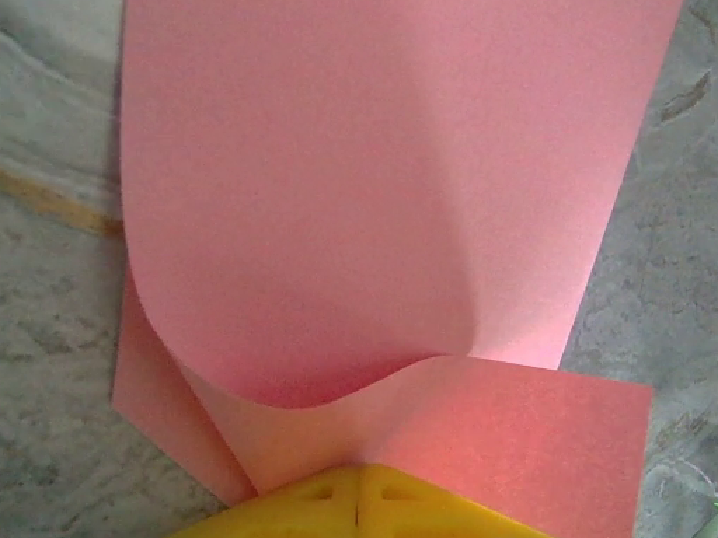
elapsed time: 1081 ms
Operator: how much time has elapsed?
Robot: 1081 ms have elapsed.
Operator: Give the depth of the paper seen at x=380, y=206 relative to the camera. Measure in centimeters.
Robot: approximately 7.9 centimeters
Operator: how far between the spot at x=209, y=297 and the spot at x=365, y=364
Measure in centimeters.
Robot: approximately 3.0 centimeters
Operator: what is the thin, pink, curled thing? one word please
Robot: paper
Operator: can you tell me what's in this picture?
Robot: a bent sheet of pink paper lies over a grey, marble-looking surface, with the yellow gripper showing at the bottom edge.
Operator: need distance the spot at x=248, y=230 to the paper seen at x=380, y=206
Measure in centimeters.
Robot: approximately 2.1 centimeters
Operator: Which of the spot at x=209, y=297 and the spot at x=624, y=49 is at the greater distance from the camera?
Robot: the spot at x=624, y=49
